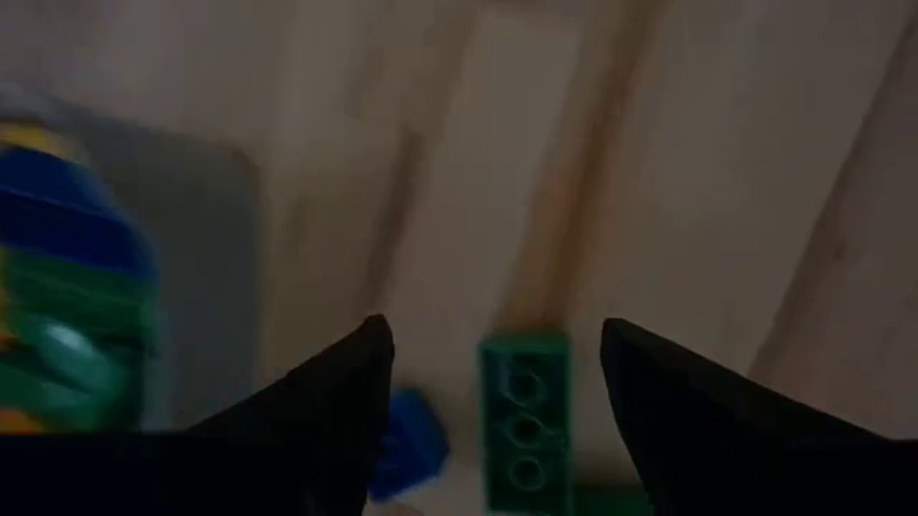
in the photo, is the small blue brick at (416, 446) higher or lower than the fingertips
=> Lower.
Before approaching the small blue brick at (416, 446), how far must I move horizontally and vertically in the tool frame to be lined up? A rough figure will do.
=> 3cm to the left / 7cm down.
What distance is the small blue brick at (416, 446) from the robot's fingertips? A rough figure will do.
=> Approximately 8cm.
